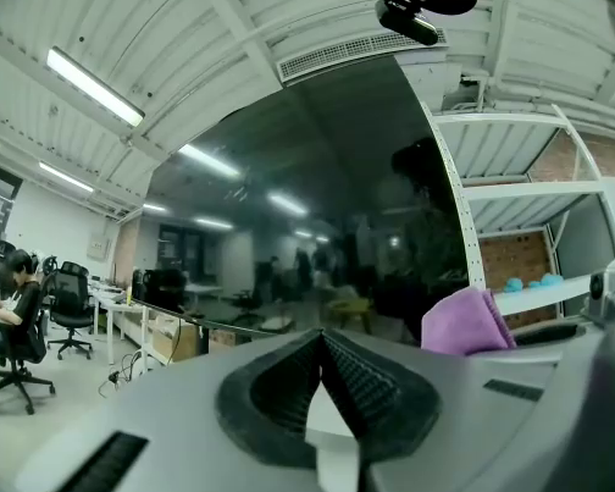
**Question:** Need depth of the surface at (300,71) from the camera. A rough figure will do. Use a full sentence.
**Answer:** The photo places the surface at (300,71) at a depth of 85 cm.

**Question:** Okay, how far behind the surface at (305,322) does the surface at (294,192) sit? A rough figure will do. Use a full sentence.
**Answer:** Along the optical axis, the surface at (294,192) is offset behind the surface at (305,322) by 5 cm.

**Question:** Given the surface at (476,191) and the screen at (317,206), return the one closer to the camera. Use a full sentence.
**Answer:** Between the surface at (476,191) and the screen at (317,206), the one closer to the camera is the screen at (317,206).

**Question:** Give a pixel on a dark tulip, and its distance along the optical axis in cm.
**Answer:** I don't see the dark tulip anywhere in the frame.

